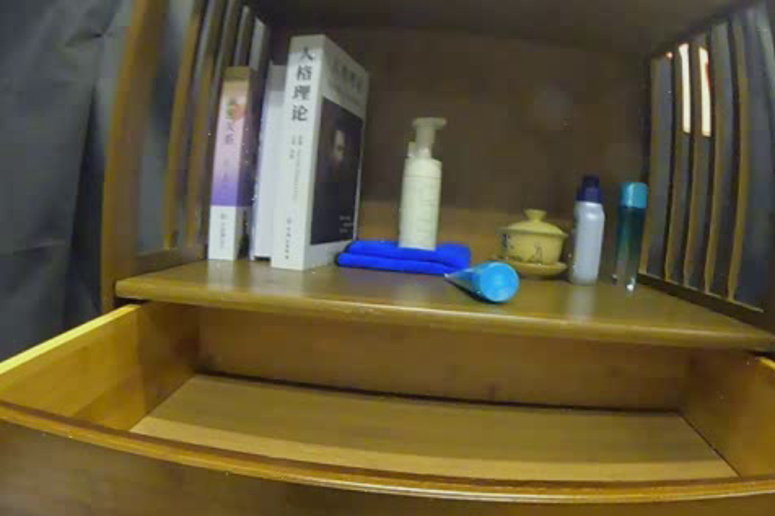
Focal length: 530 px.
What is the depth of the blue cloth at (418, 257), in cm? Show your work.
Actual span ≈ 13.4 cm
Endpoints: (339, 255), (469, 259)
Apparent span = sqrt((469 - 339)^2 + (259 - 255)^2) = 130 px
Depth = focal length * actual span / apparent span = 530 * 13.4 / 130 = 54.6 cm
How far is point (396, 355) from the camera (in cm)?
46.8
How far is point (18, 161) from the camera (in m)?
0.750
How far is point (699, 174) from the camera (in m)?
0.486
